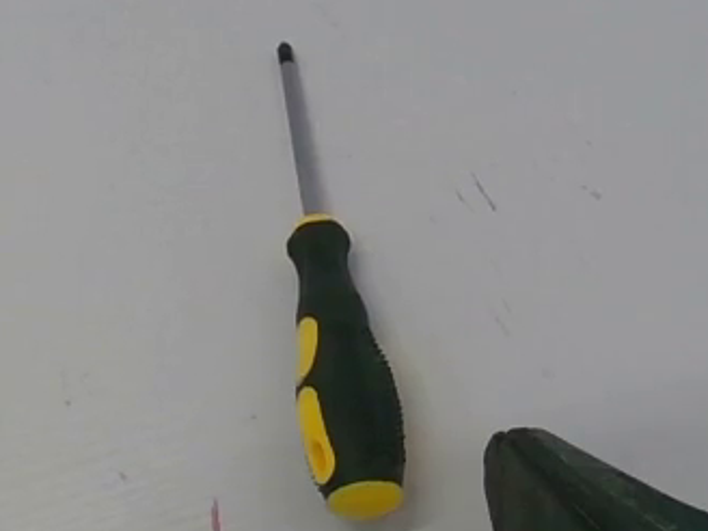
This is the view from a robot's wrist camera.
**Question:** Tell me whether the spot at (109, 106) is closer to the camera than the spot at (532, 396).
**Answer:** no

**Question:** Which is the closer of the two, the spot at (283, 378) or the spot at (661, 529)?
**Answer:** the spot at (661, 529)

**Question:** Give the depth of the spot at (521, 249) relative to the camera.
**Answer:** 31.5 cm

**Question:** Depth estimate for the spot at (275, 182), please.
**Answer:** 33.6 cm

**Question:** How far from the camera would you say the spot at (672, 212) is?
**Answer:** 32.0 cm

**Question:** Length of the straight line joining the spot at (672, 212) and the spot at (521, 249)?
**Answer:** 5.0 cm

